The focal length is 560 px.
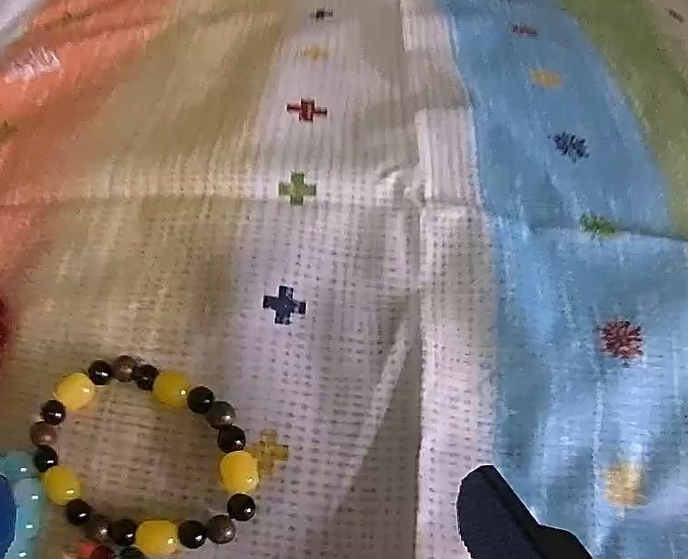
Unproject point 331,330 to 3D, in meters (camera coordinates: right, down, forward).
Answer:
(-0.005, 0.019, 0.208)

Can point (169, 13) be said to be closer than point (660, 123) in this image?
No

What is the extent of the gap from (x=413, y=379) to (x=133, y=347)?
106 millimetres

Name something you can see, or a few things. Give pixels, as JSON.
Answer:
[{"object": "yellow-and-dark bead bracelet", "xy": [149, 454]}, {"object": "light blue bracelet", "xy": [18, 549]}]

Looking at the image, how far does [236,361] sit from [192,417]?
1.03 inches

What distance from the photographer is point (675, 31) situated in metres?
0.389

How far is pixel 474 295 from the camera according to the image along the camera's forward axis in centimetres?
21.9

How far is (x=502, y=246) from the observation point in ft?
0.761

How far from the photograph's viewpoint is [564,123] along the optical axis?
0.286m

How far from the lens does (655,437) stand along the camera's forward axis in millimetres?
192

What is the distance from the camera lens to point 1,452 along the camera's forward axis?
0.171 metres

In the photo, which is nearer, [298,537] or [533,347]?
[298,537]

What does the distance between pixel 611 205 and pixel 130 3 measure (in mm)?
350

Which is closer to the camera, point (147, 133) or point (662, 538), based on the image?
point (662, 538)

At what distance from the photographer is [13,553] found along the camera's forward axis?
14.8 cm

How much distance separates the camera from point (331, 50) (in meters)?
0.310

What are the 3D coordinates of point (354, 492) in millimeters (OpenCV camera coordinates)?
(5, 70, 175)

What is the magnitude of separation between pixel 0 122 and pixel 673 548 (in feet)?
1.327
